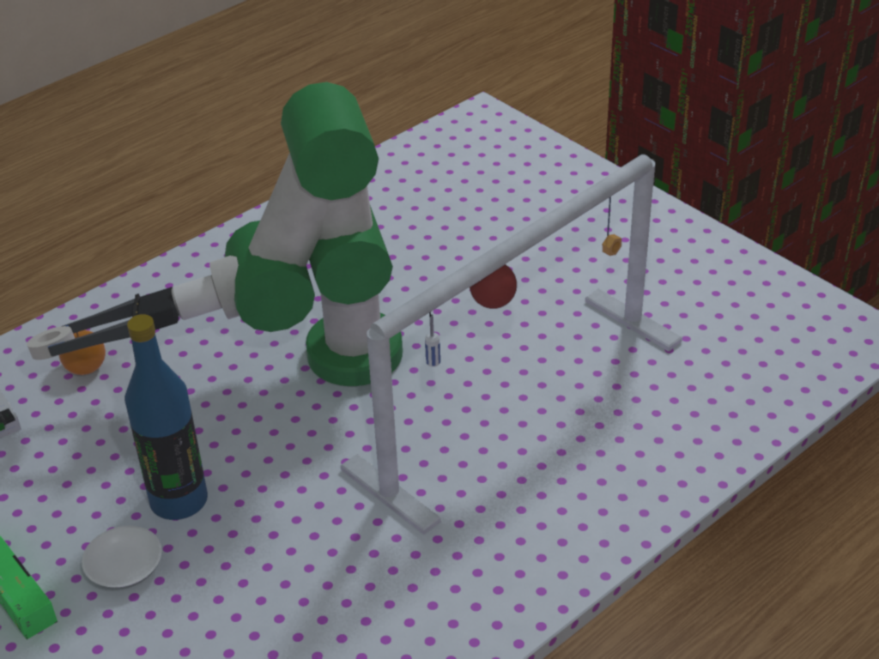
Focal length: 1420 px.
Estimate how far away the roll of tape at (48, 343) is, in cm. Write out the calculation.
Real size ≈ 6.1 cm
Opposite edges: (30, 353), (72, 332)
Apparent size = √((72 - 30)² + (353 - 332)²) = 47 px
Depth = focal length · real size / apparent size = 1420 · 6.1 / 47 = 184.3 cm
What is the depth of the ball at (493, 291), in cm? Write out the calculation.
Real size ≈ 5.6 cm
Opposite edges: (477, 302), (515, 278)
Apparent size = √((515 - 477)² + (302 - 278)²) = 45 px
Depth = focal length · real size / apparent size = 1420 · 5.6 / 45 = 176.7 cm
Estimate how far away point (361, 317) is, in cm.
195.1
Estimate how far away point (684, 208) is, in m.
2.295
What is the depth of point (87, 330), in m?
2.021
